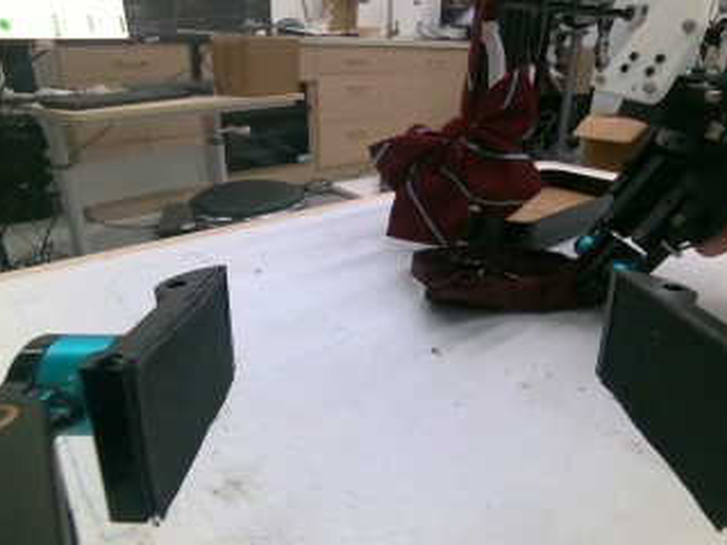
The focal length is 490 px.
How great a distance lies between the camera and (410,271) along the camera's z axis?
0.363 meters

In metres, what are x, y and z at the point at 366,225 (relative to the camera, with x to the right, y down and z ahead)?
(0.003, -0.043, 0.451)

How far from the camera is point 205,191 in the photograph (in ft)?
4.475

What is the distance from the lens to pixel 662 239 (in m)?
0.273

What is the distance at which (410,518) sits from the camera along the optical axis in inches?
6.75

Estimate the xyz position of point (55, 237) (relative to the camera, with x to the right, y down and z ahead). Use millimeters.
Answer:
(-1272, -146, 2040)

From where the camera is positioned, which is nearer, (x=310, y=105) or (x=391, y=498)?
(x=391, y=498)

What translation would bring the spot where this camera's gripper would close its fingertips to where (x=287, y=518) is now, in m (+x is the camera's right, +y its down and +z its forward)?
(-0.037, 0.078, 0.058)

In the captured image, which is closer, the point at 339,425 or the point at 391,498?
the point at 391,498

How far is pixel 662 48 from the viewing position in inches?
9.76

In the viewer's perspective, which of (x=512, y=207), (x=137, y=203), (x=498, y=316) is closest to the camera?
(x=498, y=316)

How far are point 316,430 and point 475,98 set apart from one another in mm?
270

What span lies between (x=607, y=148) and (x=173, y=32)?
5.839 feet

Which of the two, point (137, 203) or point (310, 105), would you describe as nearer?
point (137, 203)

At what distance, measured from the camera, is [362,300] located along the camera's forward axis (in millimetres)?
320

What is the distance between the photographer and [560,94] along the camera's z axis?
347.6 centimetres

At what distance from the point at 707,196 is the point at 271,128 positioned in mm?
2705

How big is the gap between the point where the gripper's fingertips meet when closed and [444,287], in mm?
194

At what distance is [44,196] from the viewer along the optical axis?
2.245m

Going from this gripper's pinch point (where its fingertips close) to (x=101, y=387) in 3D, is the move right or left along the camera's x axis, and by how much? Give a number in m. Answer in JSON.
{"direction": "left", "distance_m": 0.047}

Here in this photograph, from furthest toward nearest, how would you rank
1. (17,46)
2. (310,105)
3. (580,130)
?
(310,105)
(580,130)
(17,46)

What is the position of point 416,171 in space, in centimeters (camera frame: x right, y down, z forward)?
(4.2, -7.8, 38.3)

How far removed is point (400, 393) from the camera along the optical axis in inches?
9.21

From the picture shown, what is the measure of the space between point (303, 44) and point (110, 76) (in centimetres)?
99.1

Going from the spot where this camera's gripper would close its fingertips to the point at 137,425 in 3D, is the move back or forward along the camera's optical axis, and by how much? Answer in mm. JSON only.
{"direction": "back", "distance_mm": 44}

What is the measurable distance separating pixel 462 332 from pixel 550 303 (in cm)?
6.5

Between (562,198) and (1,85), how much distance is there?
1.673 m
